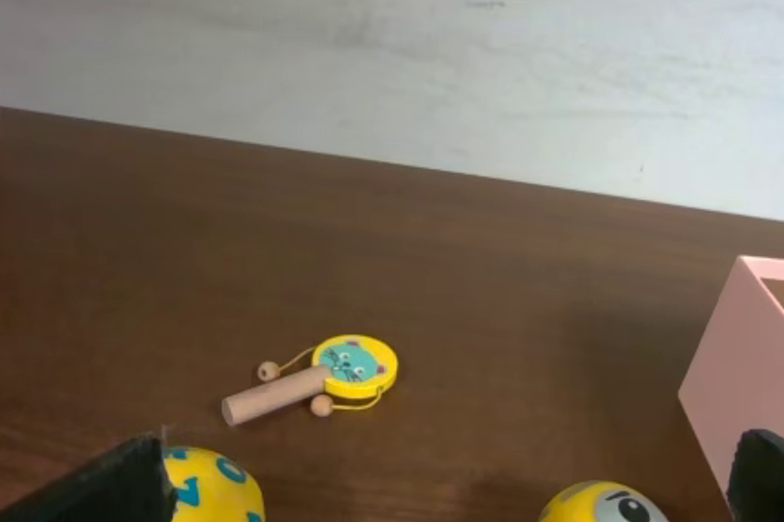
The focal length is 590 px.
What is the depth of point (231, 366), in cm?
34.3
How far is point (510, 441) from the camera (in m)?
0.32
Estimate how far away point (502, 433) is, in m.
0.33
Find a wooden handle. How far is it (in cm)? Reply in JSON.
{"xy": [270, 397], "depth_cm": 30.7}
